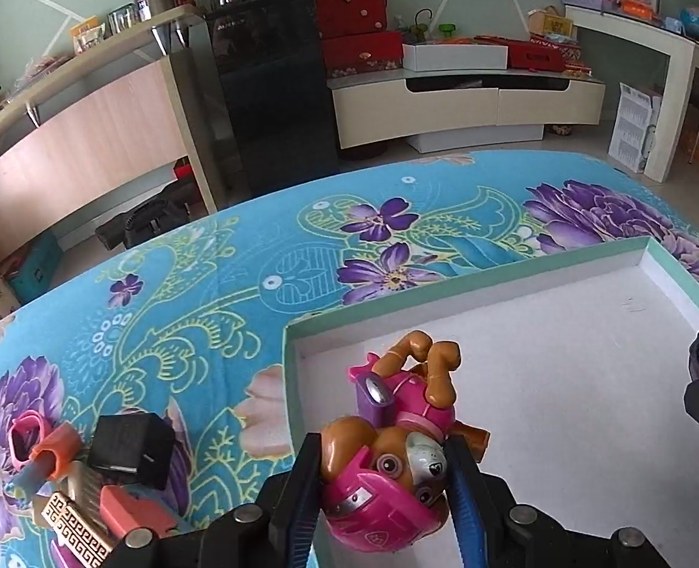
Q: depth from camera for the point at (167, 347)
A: 25.6 cm
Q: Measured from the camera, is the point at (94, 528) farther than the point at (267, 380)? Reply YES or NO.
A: NO
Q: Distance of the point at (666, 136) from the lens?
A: 108.2 cm
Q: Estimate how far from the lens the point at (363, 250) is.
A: 29.7 cm
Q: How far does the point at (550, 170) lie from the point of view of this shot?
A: 36.6 cm
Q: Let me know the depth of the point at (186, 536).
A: 6.6 cm
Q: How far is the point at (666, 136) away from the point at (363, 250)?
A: 167.6 cm
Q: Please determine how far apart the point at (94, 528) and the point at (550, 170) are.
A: 49.8 cm
